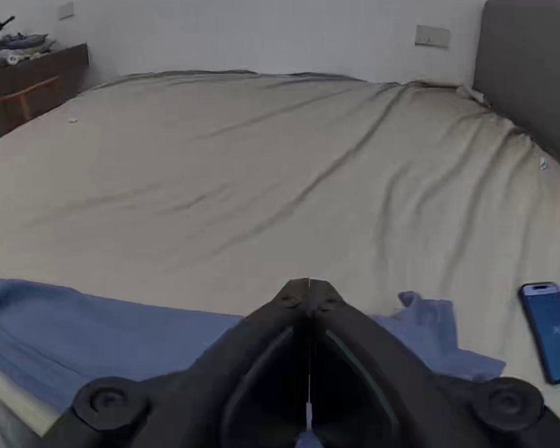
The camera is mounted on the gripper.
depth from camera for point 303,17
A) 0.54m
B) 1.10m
B)

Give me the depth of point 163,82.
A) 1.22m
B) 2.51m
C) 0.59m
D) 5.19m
A)

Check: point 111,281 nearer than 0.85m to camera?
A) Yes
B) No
A)

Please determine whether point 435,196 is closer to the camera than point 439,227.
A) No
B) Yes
A)

